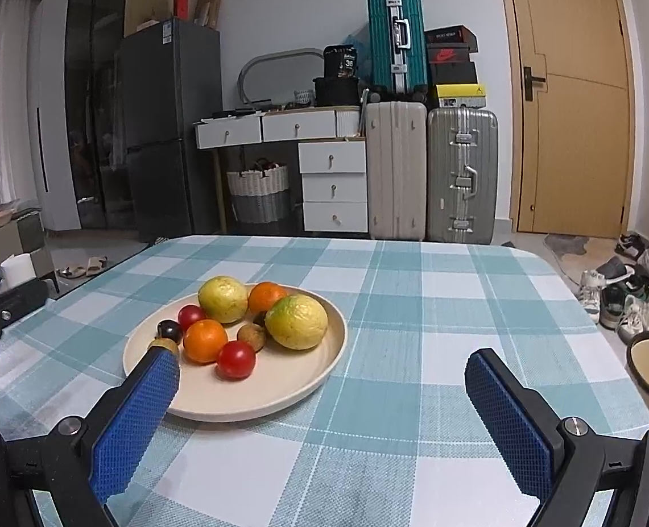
how far is pixel (81, 32) from pixel (81, 261) in real life
Use meters.
=> 1.9
More than 1 meter between the camera and pixel (185, 190)?
=> Yes.
How far away does pixel (384, 225) sit from the point where this was shot, in meters?
=> 1.8
Out of pixel (184, 359) and pixel (81, 261), which one is the farther away?
=> pixel (81, 261)
Along the viewing direction, how far away is pixel (183, 127), in meters?
=> 1.9
how far is pixel (384, 225) from pixel (185, 190) in real life
Use meters.
=> 1.2
What's the z-distance of pixel (81, 32) from the camera, in meters?
=> 1.8
Looking at this photo, what's the depth of pixel (95, 36), in meters?
=> 1.8
